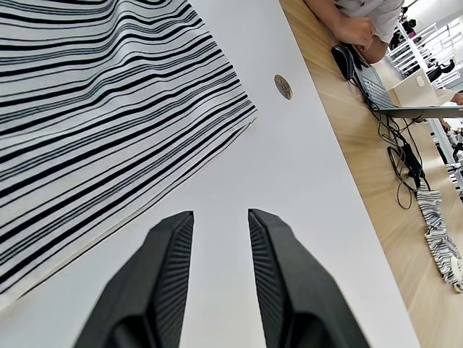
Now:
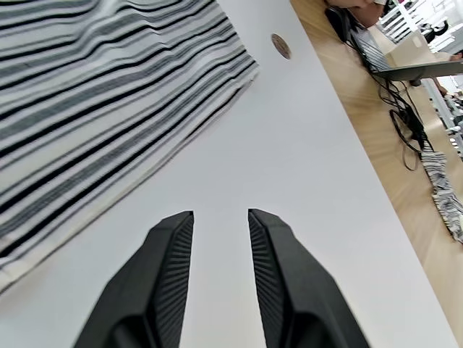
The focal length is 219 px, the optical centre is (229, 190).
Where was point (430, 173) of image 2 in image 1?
[424, 212]
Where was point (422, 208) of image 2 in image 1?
[413, 248]
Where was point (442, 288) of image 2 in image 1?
[426, 331]
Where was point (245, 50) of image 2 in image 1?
[246, 95]
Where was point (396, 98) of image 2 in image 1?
[395, 135]
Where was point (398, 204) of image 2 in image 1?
[387, 244]
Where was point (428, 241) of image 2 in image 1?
[416, 282]
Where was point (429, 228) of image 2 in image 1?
[418, 268]
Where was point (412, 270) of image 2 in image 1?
[396, 311]
